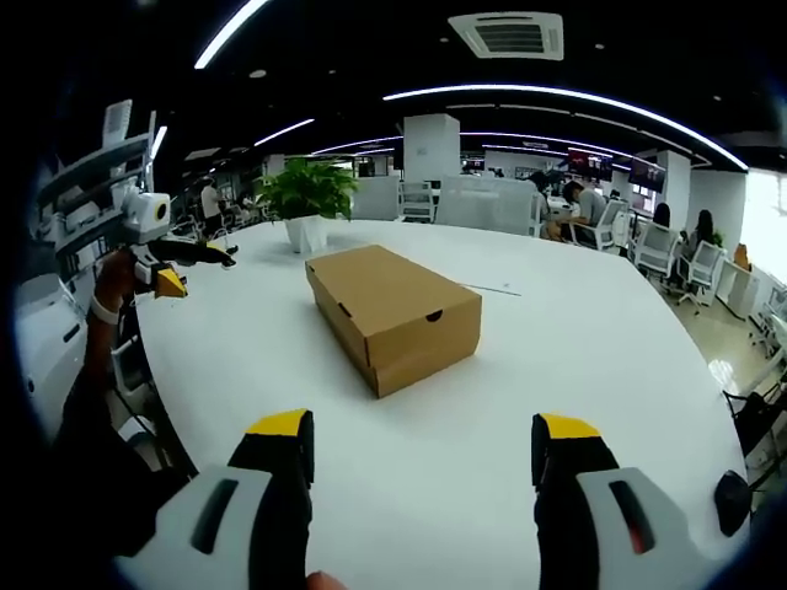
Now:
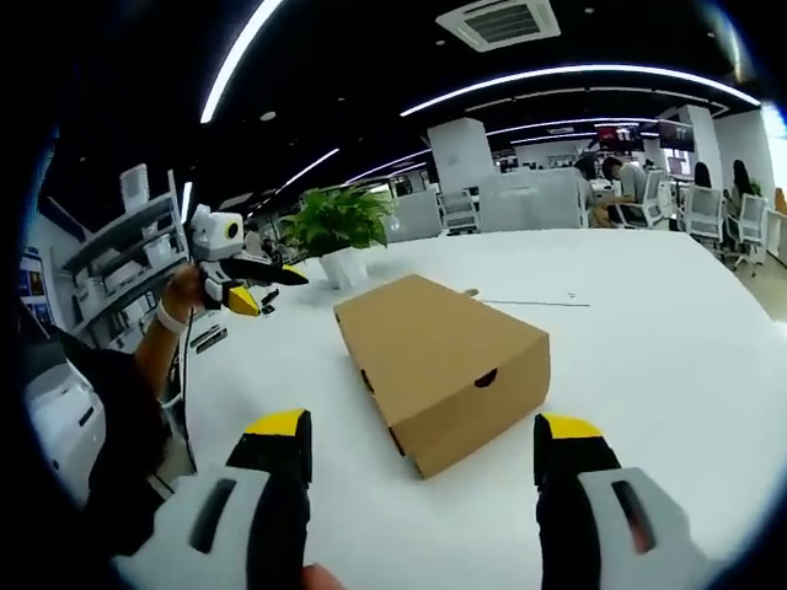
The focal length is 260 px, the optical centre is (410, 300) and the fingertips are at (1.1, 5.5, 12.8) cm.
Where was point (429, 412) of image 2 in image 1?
[393, 331]
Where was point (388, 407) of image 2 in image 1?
[362, 324]
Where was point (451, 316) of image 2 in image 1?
[408, 275]
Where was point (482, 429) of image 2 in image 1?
[427, 361]
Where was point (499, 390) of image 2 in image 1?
[442, 330]
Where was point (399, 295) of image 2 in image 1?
[365, 257]
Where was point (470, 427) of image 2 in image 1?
[418, 355]
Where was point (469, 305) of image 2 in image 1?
[421, 270]
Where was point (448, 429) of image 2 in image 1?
[403, 351]
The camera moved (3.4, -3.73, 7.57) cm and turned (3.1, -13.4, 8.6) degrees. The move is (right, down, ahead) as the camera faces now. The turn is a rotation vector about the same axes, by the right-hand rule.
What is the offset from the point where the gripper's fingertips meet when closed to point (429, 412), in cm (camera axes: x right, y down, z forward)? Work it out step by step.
Same point in image 1: (393, 331)
Lens distortion: too large to triangulate
Estimated depth ≈ 17.2 cm
Right of the camera ≈ 1.4 cm
Down from the camera ≈ 8.0 cm
Offset = (right, down, depth) − fingertips = (1.4, 8.0, 17.2) − (1.1, 5.5, 12.8) = (0.3, 2.5, 4.4) cm
Would the fingertips close on that exact spot? no
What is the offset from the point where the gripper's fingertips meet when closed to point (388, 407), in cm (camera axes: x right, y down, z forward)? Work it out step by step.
Same point in image 1: (362, 324)
Lens distortion: too large to triangulate
Estimated depth ≈ 17.9 cm
Right of the camera ≈ -1.7 cm
Down from the camera ≈ 7.9 cm
Offset = (right, down, depth) − fingertips = (-1.7, 7.9, 17.9) − (1.1, 5.5, 12.8) = (-2.8, 2.4, 5.1) cm
Would the fingertips close on that exact spot? no
